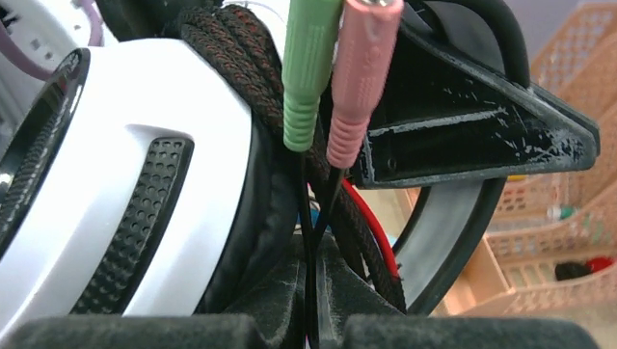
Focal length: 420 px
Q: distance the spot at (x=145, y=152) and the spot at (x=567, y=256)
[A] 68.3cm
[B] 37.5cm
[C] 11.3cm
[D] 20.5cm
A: A
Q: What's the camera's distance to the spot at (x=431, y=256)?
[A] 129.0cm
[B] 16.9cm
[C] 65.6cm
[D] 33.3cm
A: B
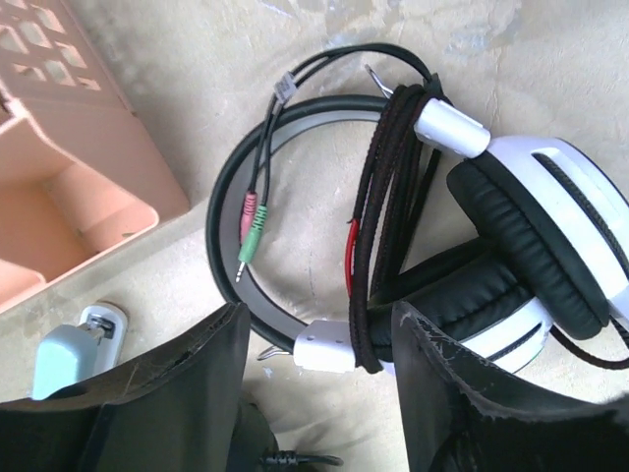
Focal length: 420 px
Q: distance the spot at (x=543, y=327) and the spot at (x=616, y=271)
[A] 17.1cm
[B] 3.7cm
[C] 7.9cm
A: B
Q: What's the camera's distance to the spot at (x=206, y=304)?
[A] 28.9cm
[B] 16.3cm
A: A
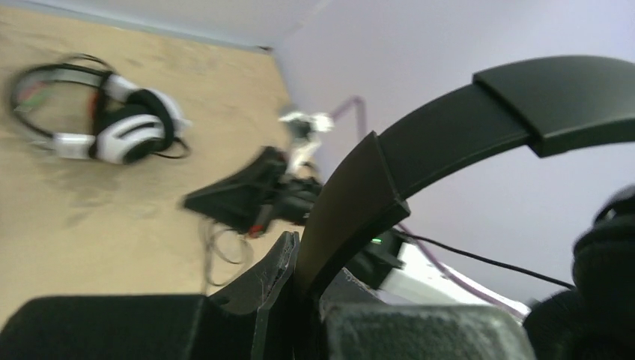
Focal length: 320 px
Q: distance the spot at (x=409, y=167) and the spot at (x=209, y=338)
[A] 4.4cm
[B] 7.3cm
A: A
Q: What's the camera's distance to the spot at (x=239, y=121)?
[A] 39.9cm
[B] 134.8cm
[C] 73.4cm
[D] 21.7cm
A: C
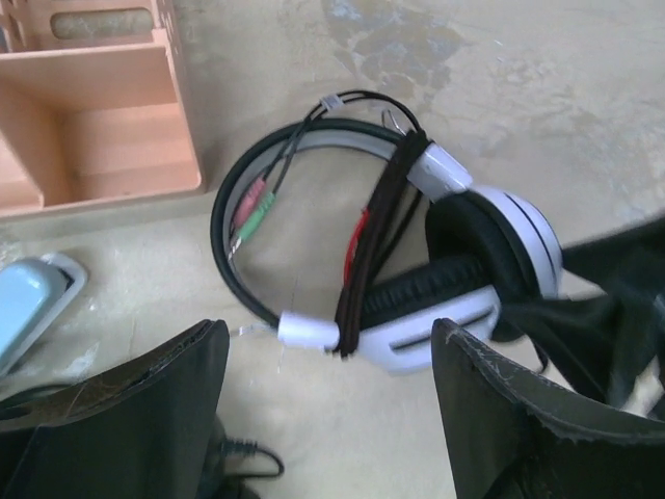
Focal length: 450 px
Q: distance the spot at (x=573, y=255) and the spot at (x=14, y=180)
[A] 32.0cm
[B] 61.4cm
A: A
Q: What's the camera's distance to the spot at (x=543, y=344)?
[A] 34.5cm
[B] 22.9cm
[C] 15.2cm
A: B
